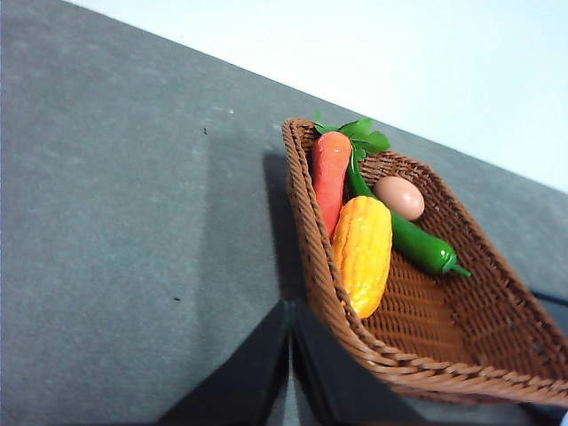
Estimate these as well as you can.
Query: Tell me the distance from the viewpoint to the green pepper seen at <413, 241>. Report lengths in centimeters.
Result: ~38.2 centimeters
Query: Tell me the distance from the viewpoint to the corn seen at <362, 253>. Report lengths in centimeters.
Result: ~29.3 centimeters
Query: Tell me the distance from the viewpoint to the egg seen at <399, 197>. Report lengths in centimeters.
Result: ~43.7 centimeters
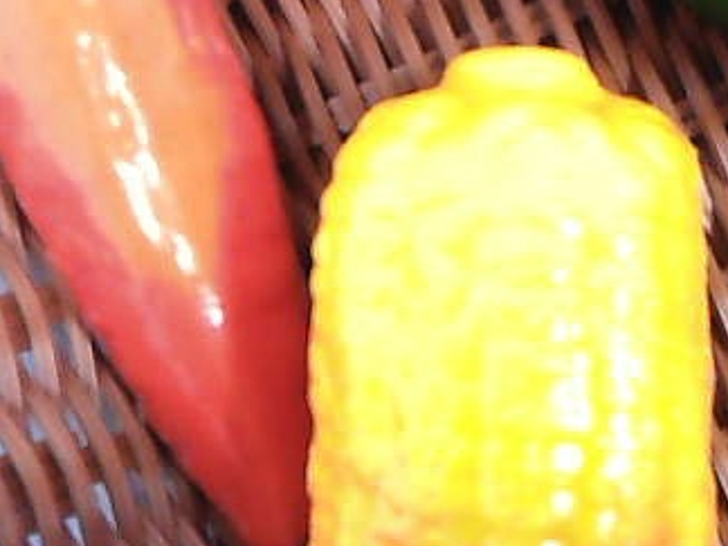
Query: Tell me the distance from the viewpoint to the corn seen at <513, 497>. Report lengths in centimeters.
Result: ~9.0 centimeters
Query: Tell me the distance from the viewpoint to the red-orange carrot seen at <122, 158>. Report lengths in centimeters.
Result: ~12.8 centimeters
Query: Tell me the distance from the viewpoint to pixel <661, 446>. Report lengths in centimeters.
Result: ~9.3 centimeters
